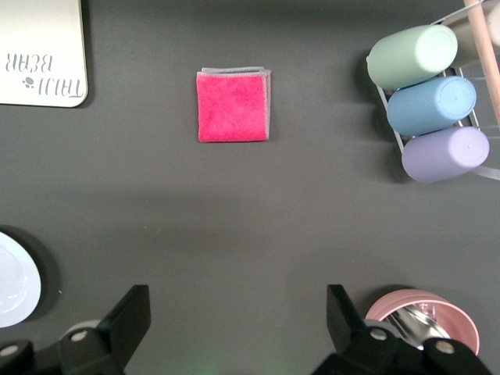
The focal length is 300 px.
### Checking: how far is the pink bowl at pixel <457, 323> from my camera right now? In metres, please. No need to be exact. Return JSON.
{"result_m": 0.52}

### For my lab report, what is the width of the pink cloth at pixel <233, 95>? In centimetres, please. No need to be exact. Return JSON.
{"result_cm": 12}

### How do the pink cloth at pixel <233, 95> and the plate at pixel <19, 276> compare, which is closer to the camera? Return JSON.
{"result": "pink cloth"}

